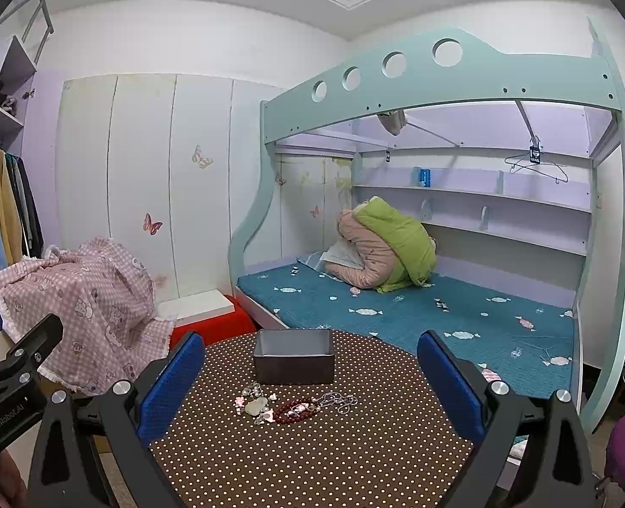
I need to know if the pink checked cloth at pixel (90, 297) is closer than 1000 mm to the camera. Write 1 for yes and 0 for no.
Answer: 1
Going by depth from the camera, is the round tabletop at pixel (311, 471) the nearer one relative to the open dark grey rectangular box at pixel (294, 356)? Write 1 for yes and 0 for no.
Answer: 1
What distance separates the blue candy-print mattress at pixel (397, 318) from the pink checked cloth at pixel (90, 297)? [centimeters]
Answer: Straight line: 130.2 cm.
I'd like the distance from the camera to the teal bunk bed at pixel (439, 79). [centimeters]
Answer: Approximately 67.2 cm.
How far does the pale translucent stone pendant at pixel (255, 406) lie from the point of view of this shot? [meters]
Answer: I'd say 0.372 m.
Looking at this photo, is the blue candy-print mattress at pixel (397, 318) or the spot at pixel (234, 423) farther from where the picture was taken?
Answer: The blue candy-print mattress at pixel (397, 318) is further.
